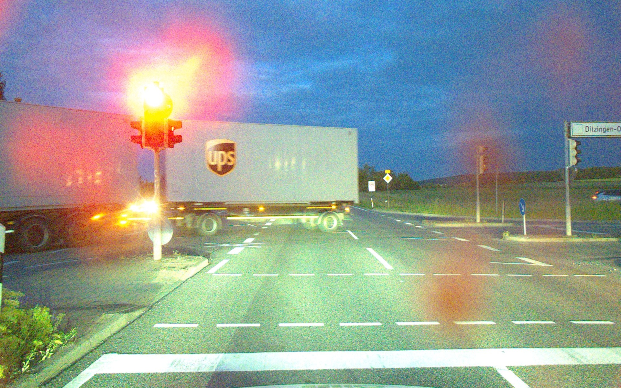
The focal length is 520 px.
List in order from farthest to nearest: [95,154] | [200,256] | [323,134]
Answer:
[323,134] → [95,154] → [200,256]

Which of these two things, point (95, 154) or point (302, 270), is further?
point (95, 154)

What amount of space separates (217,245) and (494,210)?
2326cm

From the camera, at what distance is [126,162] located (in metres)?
17.0

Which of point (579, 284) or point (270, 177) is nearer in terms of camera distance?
point (579, 284)

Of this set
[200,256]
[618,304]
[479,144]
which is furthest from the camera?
[479,144]

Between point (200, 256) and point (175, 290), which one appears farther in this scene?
point (200, 256)

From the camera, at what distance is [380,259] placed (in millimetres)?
11960

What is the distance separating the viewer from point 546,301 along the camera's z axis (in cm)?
749

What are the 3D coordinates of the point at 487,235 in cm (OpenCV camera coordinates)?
(643, 159, 1958)

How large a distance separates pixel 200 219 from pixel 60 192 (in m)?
5.22

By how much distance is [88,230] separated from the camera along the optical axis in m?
15.9

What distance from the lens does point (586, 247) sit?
15324 mm

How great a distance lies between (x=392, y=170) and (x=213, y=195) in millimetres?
29094

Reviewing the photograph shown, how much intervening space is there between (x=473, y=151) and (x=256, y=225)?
11167 millimetres

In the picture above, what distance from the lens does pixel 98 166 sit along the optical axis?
16.2m

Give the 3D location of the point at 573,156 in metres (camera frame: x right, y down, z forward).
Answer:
(8.81, -1.12, 17.85)

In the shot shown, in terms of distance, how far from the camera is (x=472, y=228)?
23.1 metres

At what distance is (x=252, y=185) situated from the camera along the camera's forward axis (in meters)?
19.3

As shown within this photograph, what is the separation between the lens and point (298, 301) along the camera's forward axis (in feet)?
24.6

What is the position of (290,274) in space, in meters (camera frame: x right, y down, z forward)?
(-0.47, 1.51, 9.89)

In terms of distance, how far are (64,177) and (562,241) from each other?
15.6 meters

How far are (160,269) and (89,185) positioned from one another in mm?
7656
